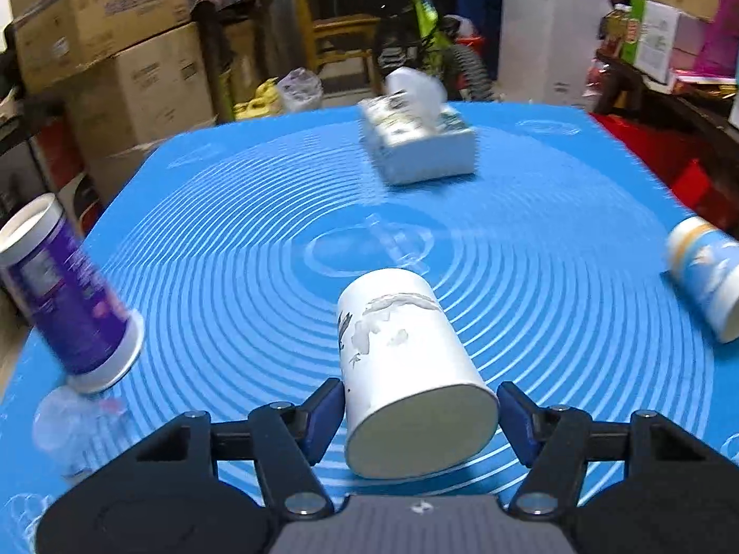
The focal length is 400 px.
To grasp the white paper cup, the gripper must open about 49 millimeters.
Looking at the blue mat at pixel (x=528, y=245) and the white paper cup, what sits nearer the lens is the white paper cup.
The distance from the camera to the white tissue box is 333 millimeters.
